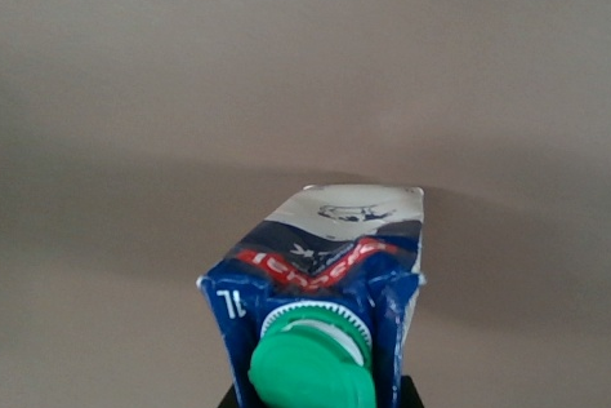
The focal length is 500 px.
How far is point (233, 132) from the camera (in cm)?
34.2
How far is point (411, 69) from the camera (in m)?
0.328
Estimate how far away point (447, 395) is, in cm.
41.0
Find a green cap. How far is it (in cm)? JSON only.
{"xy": [310, 373], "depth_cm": 12.0}
